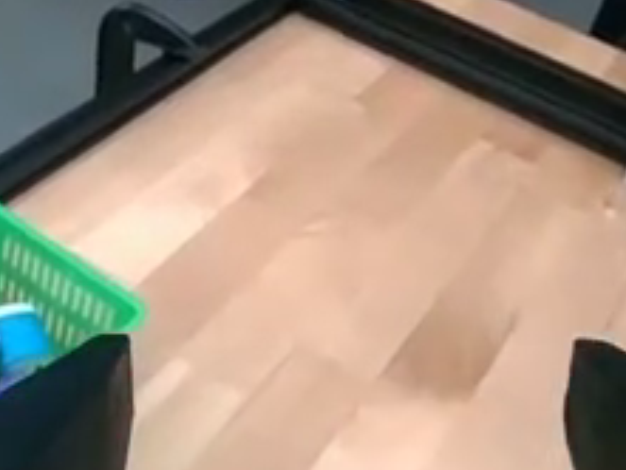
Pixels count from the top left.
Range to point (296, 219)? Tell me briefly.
Estimated at 0.585 metres.
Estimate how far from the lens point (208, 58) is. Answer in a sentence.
The camera is 0.686 metres from point (208, 58).
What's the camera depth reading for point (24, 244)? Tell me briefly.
Roughly 0.452 metres from the viewpoint.
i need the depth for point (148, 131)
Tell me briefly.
Somewhere near 0.620 metres.
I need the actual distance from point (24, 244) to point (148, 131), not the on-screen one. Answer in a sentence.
It's about 0.186 metres.
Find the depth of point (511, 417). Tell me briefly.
About 0.504 metres.
